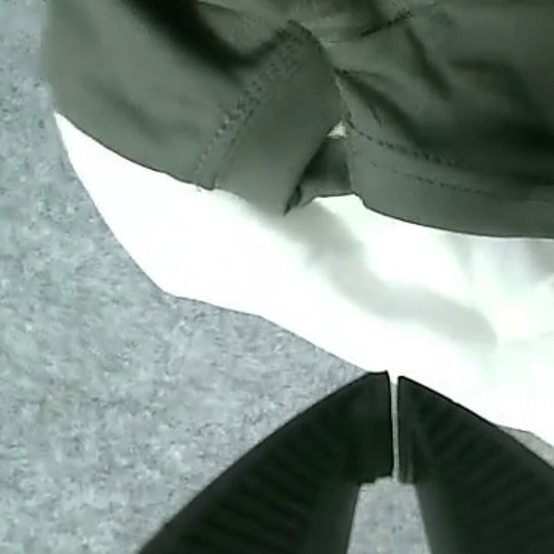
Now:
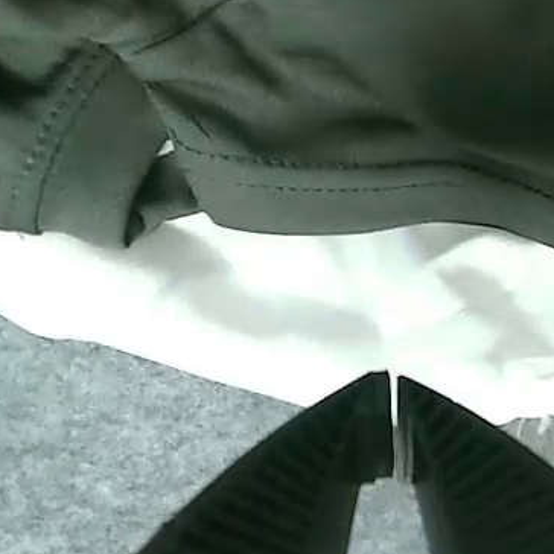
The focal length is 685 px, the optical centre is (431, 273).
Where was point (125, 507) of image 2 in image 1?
[192, 474]
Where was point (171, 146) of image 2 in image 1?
[340, 130]
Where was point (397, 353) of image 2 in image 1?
[508, 355]
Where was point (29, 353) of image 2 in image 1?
[137, 310]
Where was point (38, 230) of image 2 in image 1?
[213, 187]
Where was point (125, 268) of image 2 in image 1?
[280, 235]
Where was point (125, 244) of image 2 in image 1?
[284, 212]
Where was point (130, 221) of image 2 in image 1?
[294, 191]
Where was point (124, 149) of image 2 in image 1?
[304, 126]
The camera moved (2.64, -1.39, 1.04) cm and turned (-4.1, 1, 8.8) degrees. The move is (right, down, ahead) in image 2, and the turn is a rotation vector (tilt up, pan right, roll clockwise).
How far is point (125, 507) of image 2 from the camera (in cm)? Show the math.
Same point in image 1: (192, 474)
Lens distortion: small
With the camera's turn undone = (192, 474) rotated by (4.1, -1, -8.8) degrees = (213, 457)
Disparity in x = 213 − 125 = 88 px
Pixels from centre = 213 − 431 = -218 px
Depth = (focal length × move right − pixels from centre × move ahead) / disparity = (685 × 2.64 − (-218) × 1.04) / 88 = (1808.4 − (-226.72)) / 88 = 2035.12 / 88 = 23.1 cm
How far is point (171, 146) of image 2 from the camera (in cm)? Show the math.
Same point in image 1: (340, 130)
Lens distortion: small
With the camera's turn undone = (340, 130) rotated by (4.1, -1, -8.8) degrees = (301, 95)
Disparity in x = 301 − 171 = 130 px
Pixels from centre = 301 − 431 = -130 px
Depth = (focal length × move right − pixels from centre × move ahead) / disparity = (685 × 2.64 − (-130) × 1.04) / 130 = (1808.4 − (-135.2)) / 130 = 1943.6 / 130 = 15.0 cm
